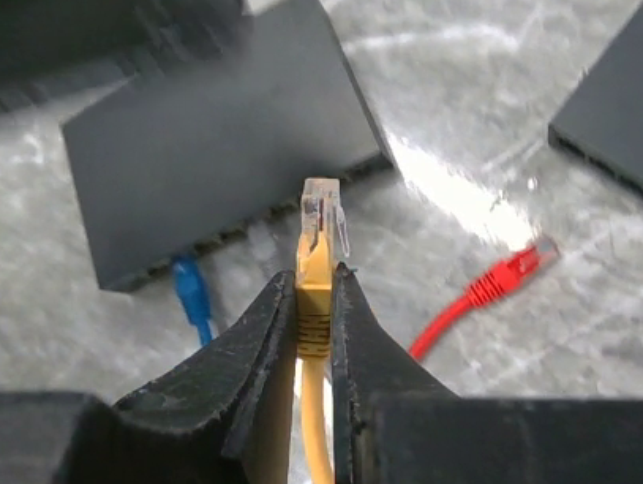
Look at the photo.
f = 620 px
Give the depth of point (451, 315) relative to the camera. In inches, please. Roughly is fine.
Roughly 11 in from the viewpoint.
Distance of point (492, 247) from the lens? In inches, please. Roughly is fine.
The camera is 11 in from point (492, 247).
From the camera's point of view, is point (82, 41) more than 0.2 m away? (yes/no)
No.
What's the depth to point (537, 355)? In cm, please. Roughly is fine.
Depth: 26 cm.
